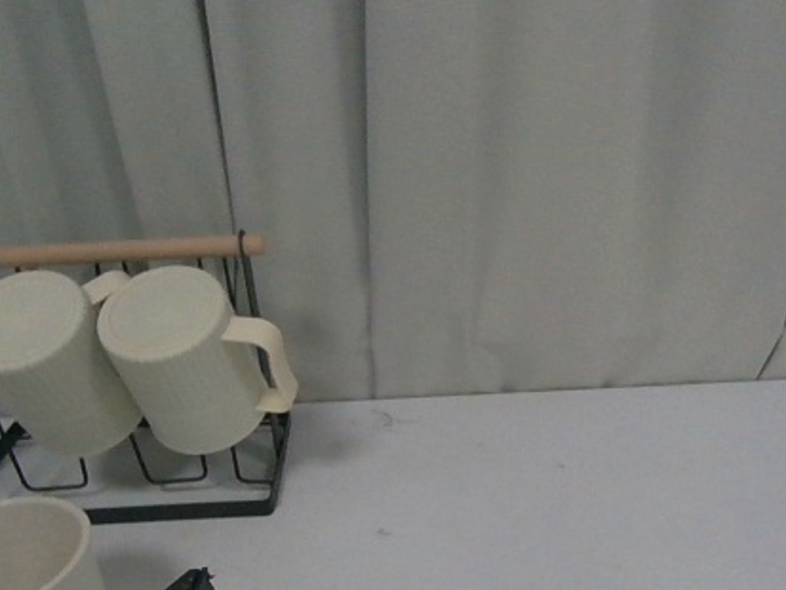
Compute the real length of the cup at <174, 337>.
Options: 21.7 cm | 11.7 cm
11.7 cm

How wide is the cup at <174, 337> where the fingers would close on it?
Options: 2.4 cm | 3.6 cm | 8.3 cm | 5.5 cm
8.3 cm

